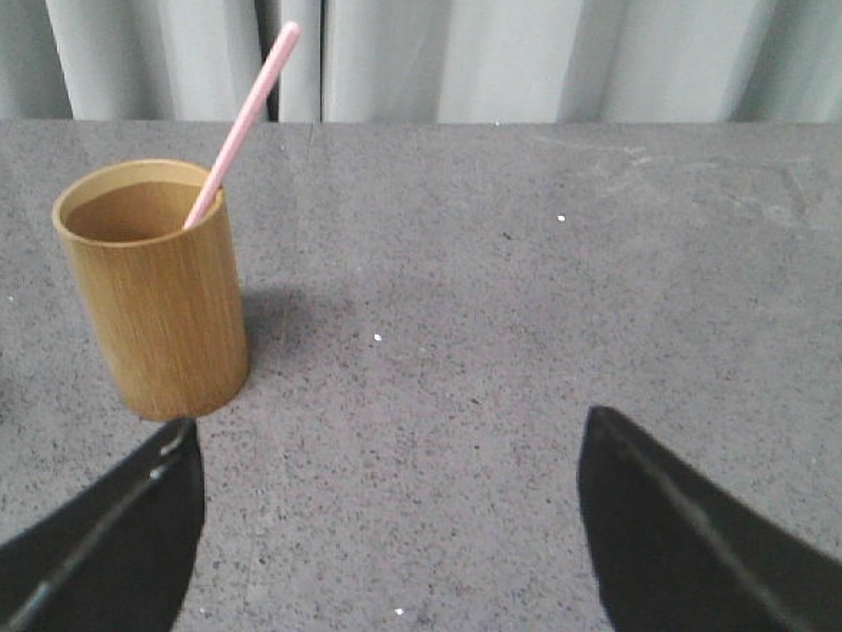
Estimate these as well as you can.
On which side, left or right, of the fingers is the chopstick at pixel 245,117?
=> left
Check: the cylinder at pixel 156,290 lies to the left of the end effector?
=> yes
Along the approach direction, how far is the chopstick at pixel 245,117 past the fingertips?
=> 24.8 cm
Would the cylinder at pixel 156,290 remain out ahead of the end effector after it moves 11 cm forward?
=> yes
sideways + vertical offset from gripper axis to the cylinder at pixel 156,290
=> left: 11.8 cm and down: 5.8 cm
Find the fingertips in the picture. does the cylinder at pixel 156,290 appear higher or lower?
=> higher
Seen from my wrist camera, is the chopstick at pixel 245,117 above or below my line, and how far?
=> up: 2.1 cm
